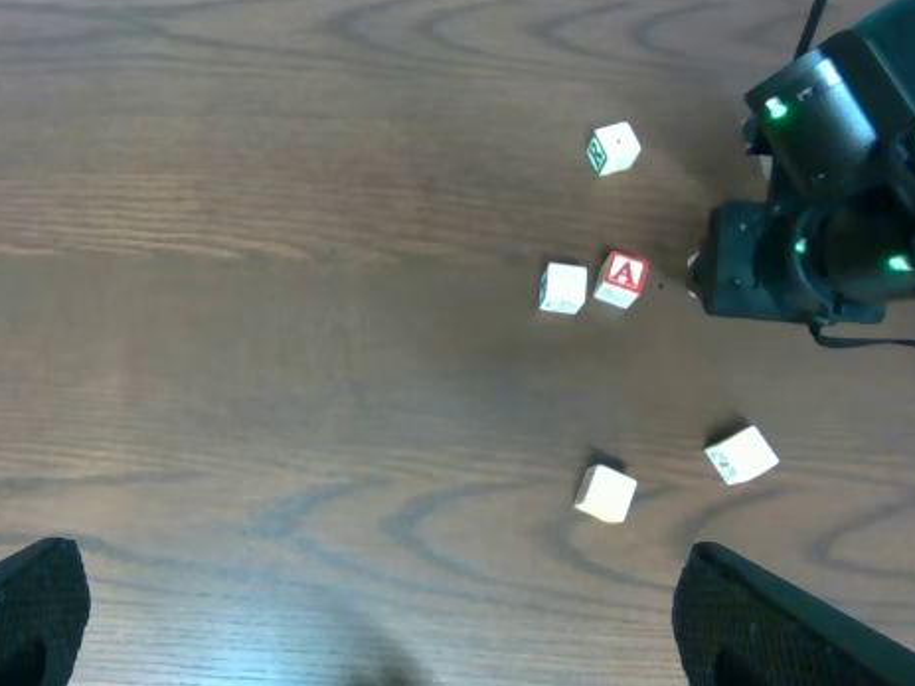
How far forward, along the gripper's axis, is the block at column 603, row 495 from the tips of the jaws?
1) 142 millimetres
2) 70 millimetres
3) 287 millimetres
3

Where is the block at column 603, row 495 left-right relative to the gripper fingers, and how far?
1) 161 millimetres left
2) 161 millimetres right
2

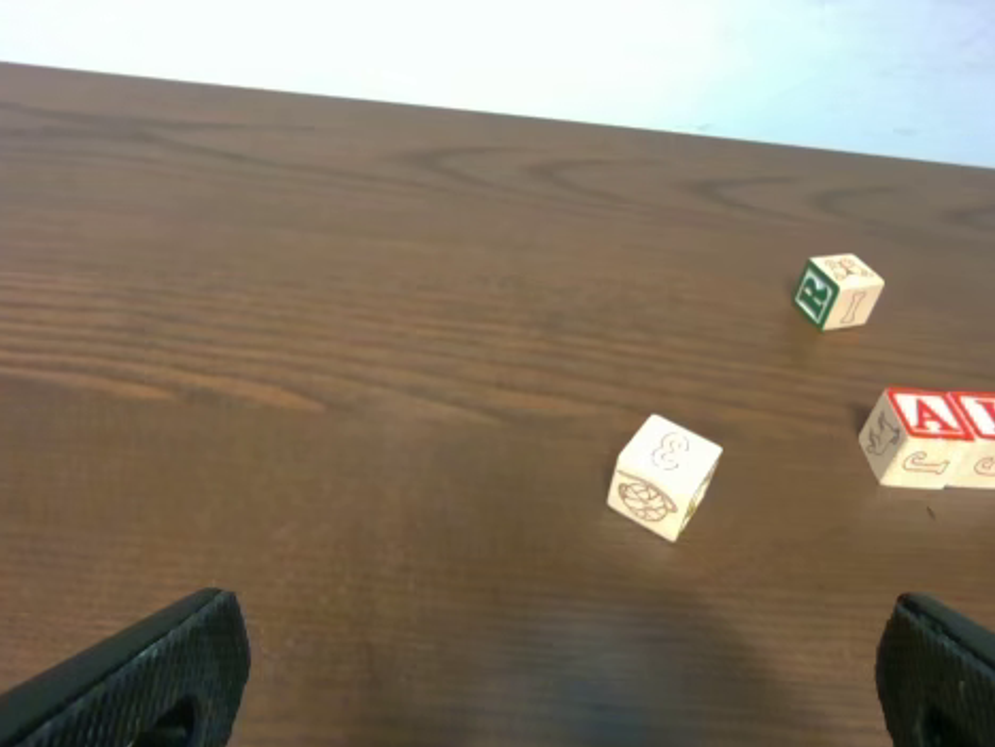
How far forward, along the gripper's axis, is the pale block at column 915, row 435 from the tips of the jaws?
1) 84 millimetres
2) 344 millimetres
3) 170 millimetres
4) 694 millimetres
3

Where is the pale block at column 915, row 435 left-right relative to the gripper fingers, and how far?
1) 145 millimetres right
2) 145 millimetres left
1

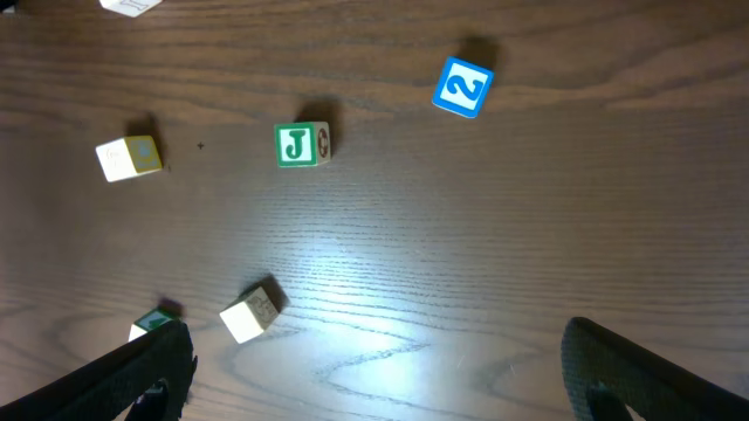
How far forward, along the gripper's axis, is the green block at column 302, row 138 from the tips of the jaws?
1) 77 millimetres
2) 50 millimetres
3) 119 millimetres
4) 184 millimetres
4

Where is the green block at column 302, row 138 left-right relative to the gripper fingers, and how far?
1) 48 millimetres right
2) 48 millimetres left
2

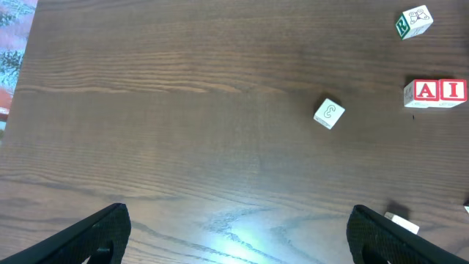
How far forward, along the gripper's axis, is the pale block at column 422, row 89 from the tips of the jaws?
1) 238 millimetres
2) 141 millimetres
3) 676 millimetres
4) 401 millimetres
1

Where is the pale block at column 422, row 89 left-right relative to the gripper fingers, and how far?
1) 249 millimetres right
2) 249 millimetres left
1

